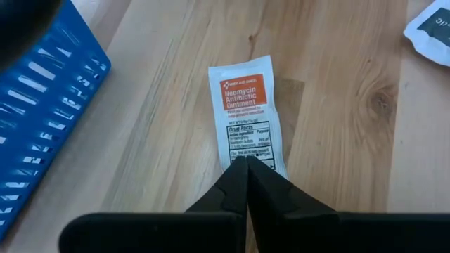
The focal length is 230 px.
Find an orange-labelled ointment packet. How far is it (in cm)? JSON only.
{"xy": [241, 81], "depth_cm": 12.2}
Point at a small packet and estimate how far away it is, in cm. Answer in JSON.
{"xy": [427, 31], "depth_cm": 11.3}
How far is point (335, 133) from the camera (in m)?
0.11
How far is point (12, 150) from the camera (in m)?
0.10
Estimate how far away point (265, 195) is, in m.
0.07
